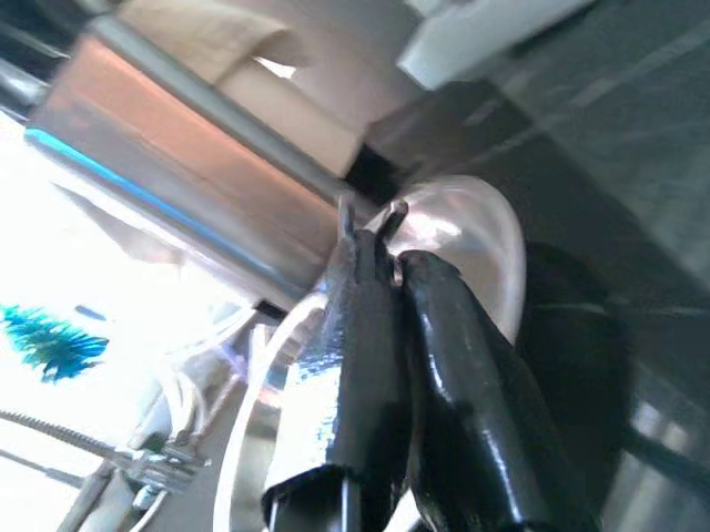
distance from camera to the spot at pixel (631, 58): 19.2 centimetres
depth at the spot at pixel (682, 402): 10.4 centimetres
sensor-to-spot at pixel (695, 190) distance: 13.1 centimetres
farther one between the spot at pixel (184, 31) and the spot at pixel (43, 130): The spot at pixel (184, 31)
